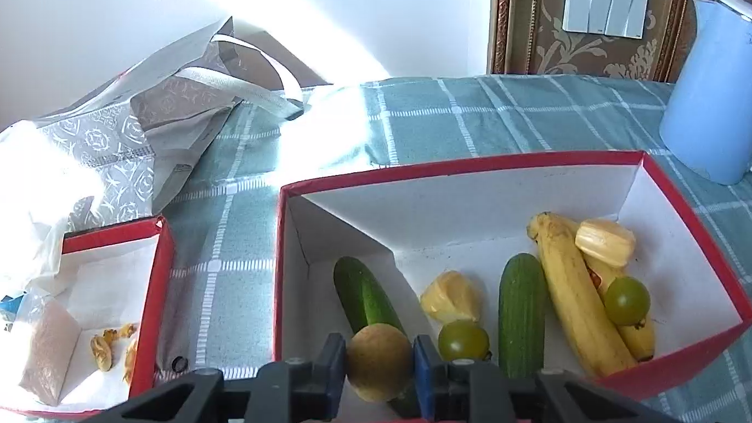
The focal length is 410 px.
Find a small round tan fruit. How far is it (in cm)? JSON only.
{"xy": [377, 352], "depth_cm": 14.1}
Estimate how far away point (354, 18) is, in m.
0.620
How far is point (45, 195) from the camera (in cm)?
35.6
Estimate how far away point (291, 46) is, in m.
0.646
